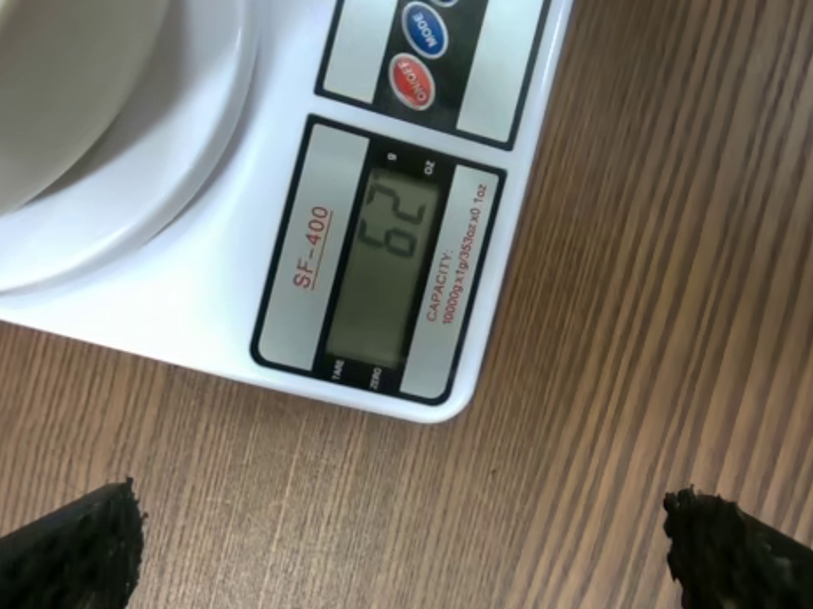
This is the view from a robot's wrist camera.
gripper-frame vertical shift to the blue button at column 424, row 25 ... Up 7.6 centimeters
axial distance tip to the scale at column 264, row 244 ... 7.3 centimeters
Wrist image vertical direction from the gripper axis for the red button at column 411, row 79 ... Up
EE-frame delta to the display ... Left 0.9 centimeters, up 1.5 centimeters, forward 7.3 centimeters
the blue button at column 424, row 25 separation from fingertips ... 12.5 centimeters
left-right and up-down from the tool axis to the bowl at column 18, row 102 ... Left 5.6 centimeters, up 6.4 centimeters
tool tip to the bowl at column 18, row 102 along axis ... 1.5 centimeters
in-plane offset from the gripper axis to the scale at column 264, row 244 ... Left 4.0 centimeters, up 2.3 centimeters
